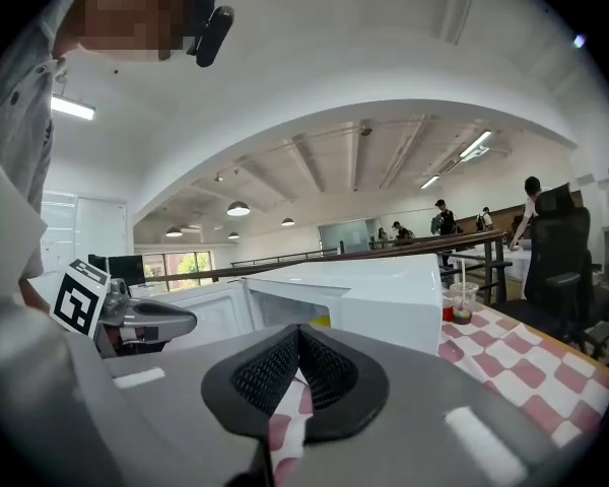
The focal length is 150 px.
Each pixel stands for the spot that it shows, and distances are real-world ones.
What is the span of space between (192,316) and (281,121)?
149.5 cm

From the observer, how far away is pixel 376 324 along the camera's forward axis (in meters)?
0.13

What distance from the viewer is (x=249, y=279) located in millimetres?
390

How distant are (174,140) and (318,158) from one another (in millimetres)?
3532

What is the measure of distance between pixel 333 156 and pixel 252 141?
3422mm

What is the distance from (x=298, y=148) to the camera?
3.49 metres

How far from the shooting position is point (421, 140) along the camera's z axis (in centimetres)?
285.0

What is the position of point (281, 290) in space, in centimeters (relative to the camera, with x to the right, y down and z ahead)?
(-4.4, 9.2, 28.8)

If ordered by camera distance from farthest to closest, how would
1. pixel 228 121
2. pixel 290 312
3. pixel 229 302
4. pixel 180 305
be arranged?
pixel 228 121 > pixel 290 312 > pixel 229 302 > pixel 180 305

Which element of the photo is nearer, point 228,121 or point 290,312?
point 290,312

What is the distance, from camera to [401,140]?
10.146 feet

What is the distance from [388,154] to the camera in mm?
3738

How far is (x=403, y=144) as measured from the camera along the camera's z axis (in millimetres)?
3157

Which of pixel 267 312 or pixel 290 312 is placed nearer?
pixel 267 312

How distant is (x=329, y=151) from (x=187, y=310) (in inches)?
177.56

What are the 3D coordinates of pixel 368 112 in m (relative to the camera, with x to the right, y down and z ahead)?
(0.553, -1.121, 1.025)

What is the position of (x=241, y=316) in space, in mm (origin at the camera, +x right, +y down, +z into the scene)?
(-180, 206, 391)

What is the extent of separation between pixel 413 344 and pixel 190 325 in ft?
0.90

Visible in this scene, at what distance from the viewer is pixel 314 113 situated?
1042 millimetres

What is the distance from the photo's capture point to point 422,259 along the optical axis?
276 mm

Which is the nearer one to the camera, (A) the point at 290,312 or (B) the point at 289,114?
(A) the point at 290,312

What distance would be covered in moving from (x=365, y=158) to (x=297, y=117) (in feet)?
12.25

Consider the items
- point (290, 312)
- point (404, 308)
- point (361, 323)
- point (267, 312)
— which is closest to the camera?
point (404, 308)
